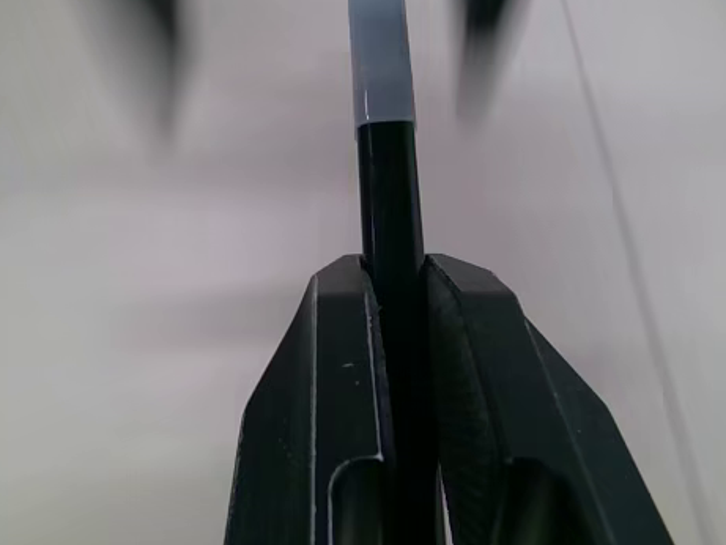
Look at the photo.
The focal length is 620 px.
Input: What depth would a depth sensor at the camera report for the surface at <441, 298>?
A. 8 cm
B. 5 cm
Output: A
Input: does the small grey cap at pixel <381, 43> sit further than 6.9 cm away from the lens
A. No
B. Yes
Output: B
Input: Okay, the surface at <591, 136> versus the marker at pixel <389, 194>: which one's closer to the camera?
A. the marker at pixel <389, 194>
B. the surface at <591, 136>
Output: A
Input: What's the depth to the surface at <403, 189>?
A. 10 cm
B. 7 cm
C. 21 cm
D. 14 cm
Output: A
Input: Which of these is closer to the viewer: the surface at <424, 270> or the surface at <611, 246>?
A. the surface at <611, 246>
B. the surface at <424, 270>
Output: B
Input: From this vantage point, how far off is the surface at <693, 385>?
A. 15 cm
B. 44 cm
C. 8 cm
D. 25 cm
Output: D
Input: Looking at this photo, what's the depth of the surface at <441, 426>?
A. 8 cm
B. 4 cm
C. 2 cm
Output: A
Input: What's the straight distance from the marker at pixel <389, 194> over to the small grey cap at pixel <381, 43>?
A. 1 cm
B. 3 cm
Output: B
